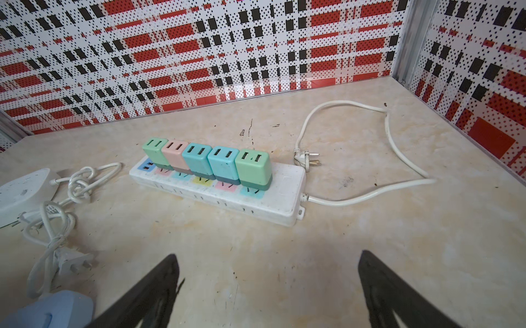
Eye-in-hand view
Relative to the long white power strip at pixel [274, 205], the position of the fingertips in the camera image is lower.
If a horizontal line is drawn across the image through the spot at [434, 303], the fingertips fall above it.
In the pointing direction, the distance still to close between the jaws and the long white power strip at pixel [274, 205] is 4.8 inches.
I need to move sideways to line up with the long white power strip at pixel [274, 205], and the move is 0.4 inches to the right.
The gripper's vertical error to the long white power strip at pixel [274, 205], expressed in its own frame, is 2.4 inches down.
